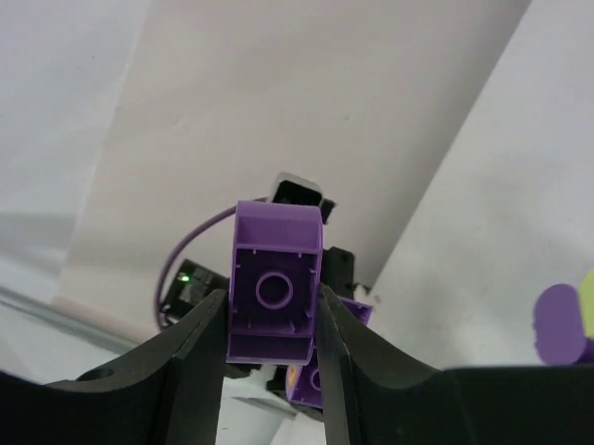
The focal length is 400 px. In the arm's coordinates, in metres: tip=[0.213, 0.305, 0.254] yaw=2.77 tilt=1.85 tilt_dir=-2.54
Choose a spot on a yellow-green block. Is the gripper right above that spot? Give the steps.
Yellow-green block: pixel (591, 308)
Spot straight below the gripper: (273, 294)
Gap right in the image ≈ 0.049 m
Gap up in the image ≈ 0.093 m (measured in the arm's xy plane; from this camera angle, the point appears below the landing spot)
Image right, in the arm's axes = (cos(yaw), sin(yaw)) = (cos(2.77), sin(2.77)) = (-0.932, 0.363)
Image up, in the arm's axes = (-sin(yaw), cos(yaw)) = (-0.363, -0.932)
Move = gap right × image right + gap up × image up = 0.049 × (-0.932, 0.363) + 0.093 × (-0.363, -0.932) = (-0.079, -0.069) m
Target = tip + move = (0.213, 0.305) + (-0.079, -0.069) = (0.134, 0.236) m
Distance to move = √((-0.079)² + (-0.069)²) = 0.105 m
Lined up (within 0.02 m)? 0.105 ≥ 0.02, so no
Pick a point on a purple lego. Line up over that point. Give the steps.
Purple lego: pixel (277, 236)
Spot straight below the gripper: (273, 294)
Gap right in the image ≈ 0.021 m
Gap up in the image ≈ -0.005 m (measured in the arm's xy plane; from this camera angle, the point appears above the landing spot)
Image right, in the arm's axes = (cos(yaw), sin(yaw)) = (cos(2.77), sin(2.77)) = (-0.932, 0.363)
Image up, in the arm's axes = (-sin(yaw), cos(yaw)) = (-0.363, -0.932)
Move = gap right × image right + gap up × image up = 0.021 × (-0.932, 0.363) + (-0.005) × (-0.363, -0.932) = (-0.018, 0.012) m
Target = tip + move = (0.213, 0.305) + (-0.018, 0.012) = (0.195, 0.317) m
Distance to move = √((-0.018)² + 0.012²) = 0.022 m
Lined up before moving (within 0.02 m)? 0.022 ≥ 0.02, so no
